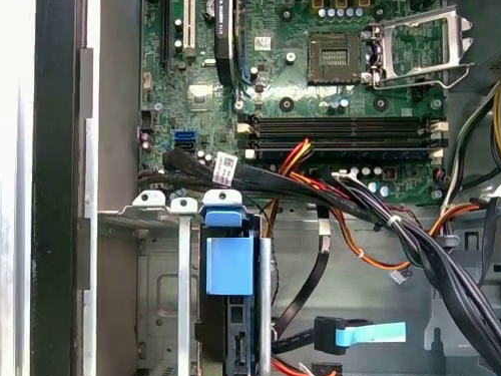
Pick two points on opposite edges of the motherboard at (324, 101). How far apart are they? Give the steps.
Actual size ≈ 24.4 cm
Endpoints: (141, 101), (444, 101)
Size in pixels = 444 - 141 = 303 px
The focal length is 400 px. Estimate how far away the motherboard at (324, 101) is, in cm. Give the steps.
Distance from the camera = focal length · actual size / size in pixels = 400 · 24.4 / 303 = 32.2 cm
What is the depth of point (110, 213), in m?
0.188
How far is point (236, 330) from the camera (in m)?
0.186
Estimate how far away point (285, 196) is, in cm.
25.8
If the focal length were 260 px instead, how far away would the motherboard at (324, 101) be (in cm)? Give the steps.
Distance from the camera = focal length · actual size / size in pixels = 260 · 24.4 / 303 = 20.9 cm
